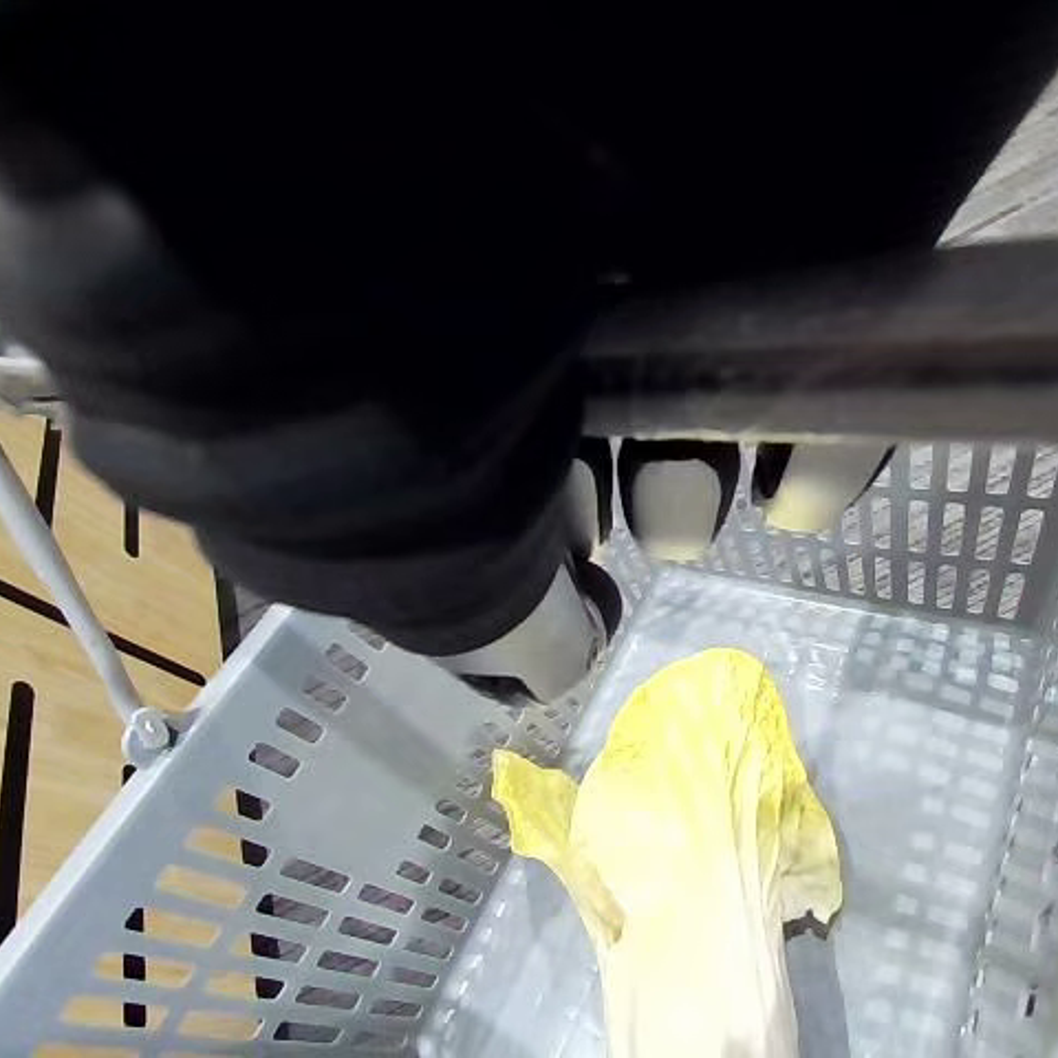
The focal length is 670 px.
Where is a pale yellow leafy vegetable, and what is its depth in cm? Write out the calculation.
Location: (704, 794)
Opposite edges: (587, 929), (826, 816)
Size in the image = √((826 - 587)² + (929 - 816)²) = 264 px
True size ≈ 11.1 cm
Distance = focal length × true size / size in the image = 670 × 11.1 / 264 = 28.2 cm
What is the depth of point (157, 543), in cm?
92.9
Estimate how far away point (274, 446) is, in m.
0.054
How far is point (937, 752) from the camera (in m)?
0.309
